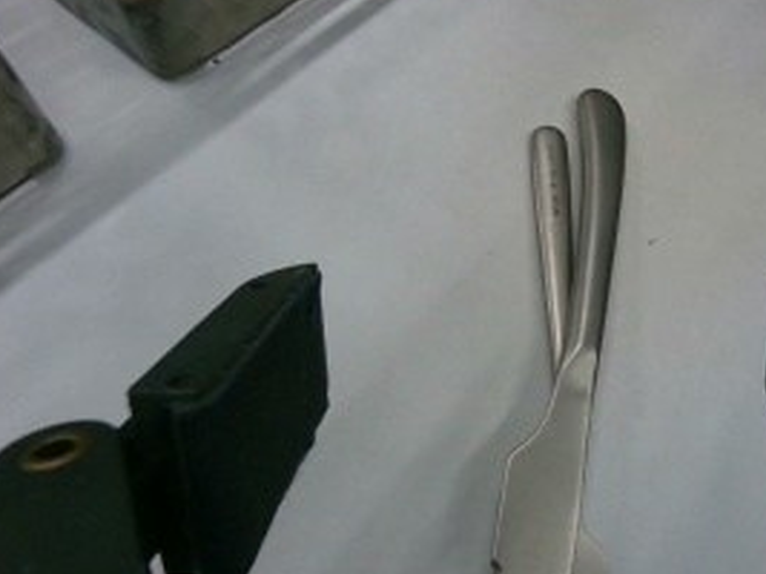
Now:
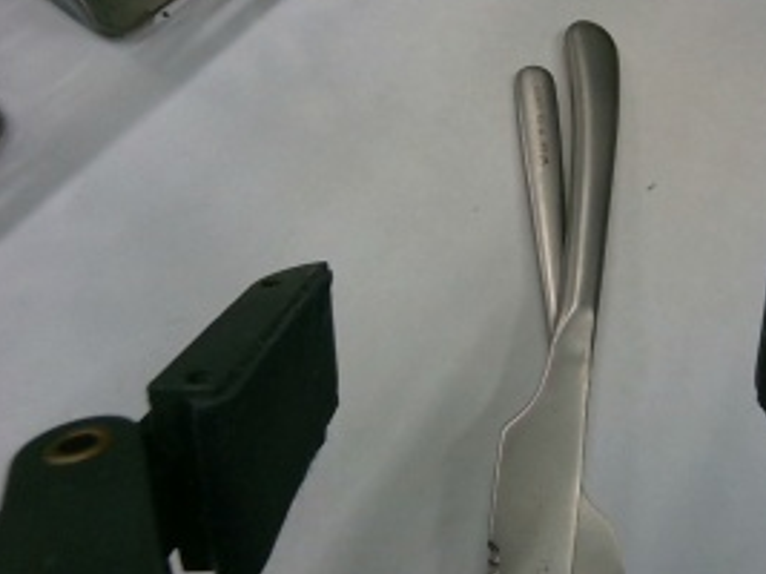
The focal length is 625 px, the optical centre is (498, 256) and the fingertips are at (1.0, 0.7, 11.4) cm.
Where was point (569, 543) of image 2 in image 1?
[567, 567]
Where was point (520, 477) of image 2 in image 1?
[523, 503]
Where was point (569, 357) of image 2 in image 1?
[572, 392]
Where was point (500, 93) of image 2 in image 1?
[517, 149]
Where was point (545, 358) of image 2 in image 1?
[550, 393]
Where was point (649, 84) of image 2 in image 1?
[653, 148]
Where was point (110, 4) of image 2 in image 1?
[168, 49]
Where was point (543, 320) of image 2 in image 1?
[549, 358]
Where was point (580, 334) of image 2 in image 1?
[584, 371]
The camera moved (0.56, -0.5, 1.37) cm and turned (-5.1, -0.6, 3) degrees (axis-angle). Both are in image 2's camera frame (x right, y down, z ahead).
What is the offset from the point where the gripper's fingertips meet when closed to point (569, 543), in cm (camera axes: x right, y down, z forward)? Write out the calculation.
Match in image 1: (567, 567)
Lens distortion: small
Without the rotation = (567, 567) rotated by (5.1, 0.6, -3) degrees = (585, 497)
Shift in y = 497 - 543 = -46 px
Pixels from centre = 497 - 256 = 241 px
Depth = (focal length * move down - pixels from centre * move ahead) / shift = (625 * (-0.5) - 241 * 1.37) / (-46) = (-312.5 - 330.17) / (-46) = -642.67 / (-46) = 14.0 cm
Right of the camera = (x - centre x) * depth / focal length = (569 - 498) * 14.0 / 625 = 1.6 cm
Down from the camera = (y - centre y) * depth / focal length = (543 - 256) * 14.0 / 625 = 6.4 cm
Offset = (right, down, depth) - fingertips = (1.6, 6.4, 14.0) - (1.0, 0.7, 11.4) = (0.6, 5.7, 2.6) cm
If I closed now, would that point be between the fingertips? no
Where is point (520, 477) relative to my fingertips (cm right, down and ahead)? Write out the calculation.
Match in image 1: (523, 503)
Lens distortion: small
Without the rotation = (523, 503) rotated by (5.1, 0.6, -3) degrees = (540, 439)
Shift in y = 439 - 477 = -38 px
Pixels from centre = 439 - 256 = 183 px
Depth = (focal length * move down - pixels from centre * move ahead) / shift = (625 * (-0.5) - 183 * 1.37) / (-38) = (-312.5 - 250.71) / (-38) = -563.21 / (-38) = 14.8 cm
Right of the camera = (x - centre x) * depth / focal length = (520 - 498) * 14.8 / 625 = 0.5 cm
Down from the camera = (y - centre y) * depth / focal length = (477 - 256) * 14.8 / 625 = 5.2 cm
Offset = (right, down, depth) - fingertips = (0.5, 5.2, 14.8) - (1.0, 0.7, 11.4) = (-0.5, 4.5, 3.4) cm
If I closed now, would that point be between the fingertips? no
